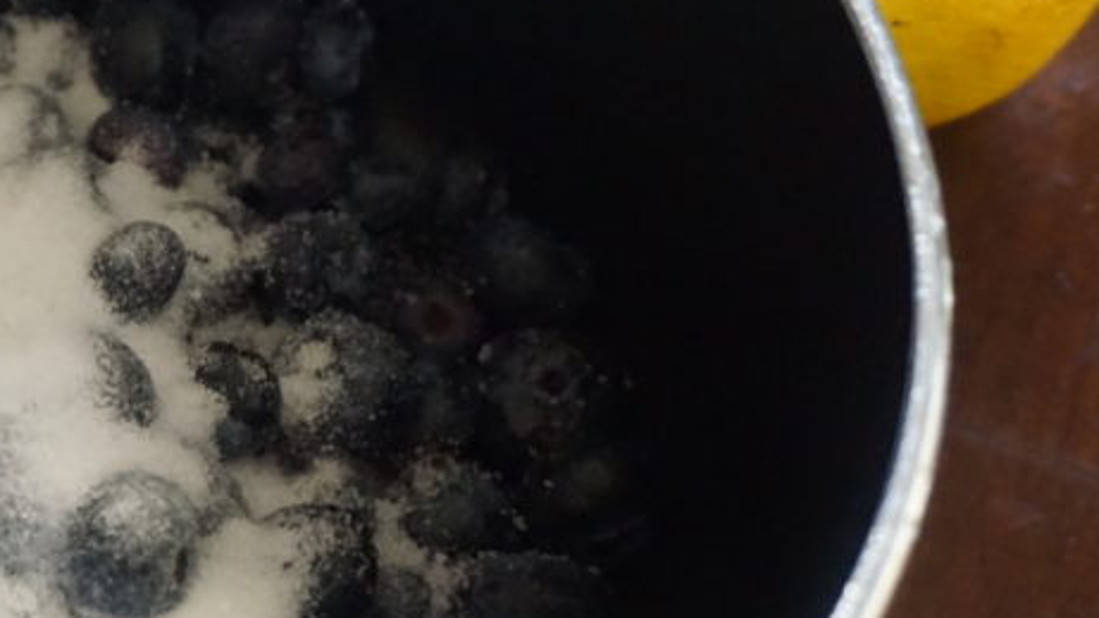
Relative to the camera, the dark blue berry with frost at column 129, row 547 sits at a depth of 31 cm.
